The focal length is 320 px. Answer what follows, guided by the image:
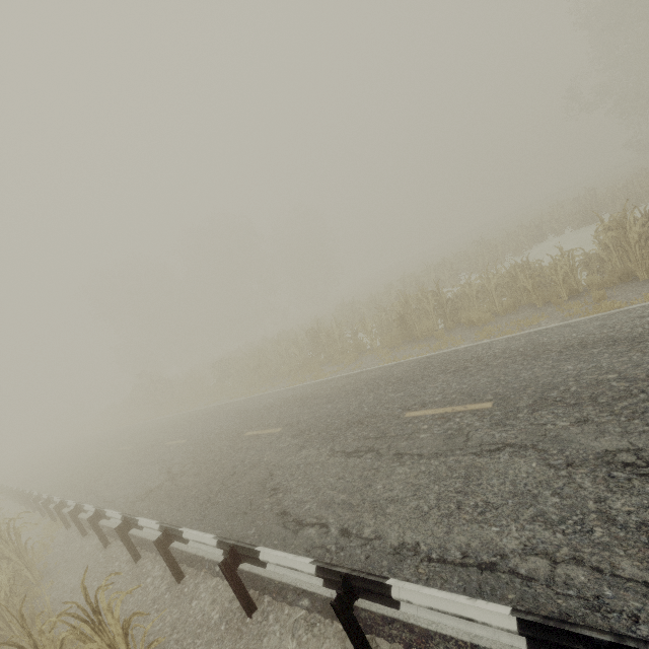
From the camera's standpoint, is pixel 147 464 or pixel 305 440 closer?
pixel 305 440

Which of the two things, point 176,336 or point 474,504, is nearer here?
point 474,504

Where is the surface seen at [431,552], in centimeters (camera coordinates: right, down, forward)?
(126, 269, 383)

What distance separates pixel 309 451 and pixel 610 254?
34.4 ft

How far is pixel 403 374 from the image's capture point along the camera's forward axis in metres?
9.34

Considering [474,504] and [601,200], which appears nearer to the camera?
[474,504]

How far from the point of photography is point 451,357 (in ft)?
29.5

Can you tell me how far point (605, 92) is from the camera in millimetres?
28688

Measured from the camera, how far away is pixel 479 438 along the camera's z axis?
17.1 ft

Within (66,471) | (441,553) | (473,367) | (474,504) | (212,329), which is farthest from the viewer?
(212,329)

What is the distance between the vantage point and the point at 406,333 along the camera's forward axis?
13.0 m

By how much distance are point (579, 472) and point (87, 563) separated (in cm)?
1042

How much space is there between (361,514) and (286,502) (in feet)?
5.85

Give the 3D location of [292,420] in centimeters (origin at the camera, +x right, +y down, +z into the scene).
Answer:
(-96, 289, 979)

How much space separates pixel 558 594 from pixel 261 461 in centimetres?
643

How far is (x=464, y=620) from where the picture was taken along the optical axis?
2.60 meters

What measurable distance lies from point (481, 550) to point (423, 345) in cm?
832

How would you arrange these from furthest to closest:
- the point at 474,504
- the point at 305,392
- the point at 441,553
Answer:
1. the point at 305,392
2. the point at 474,504
3. the point at 441,553

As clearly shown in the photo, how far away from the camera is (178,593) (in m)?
5.40

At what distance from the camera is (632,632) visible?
248 cm
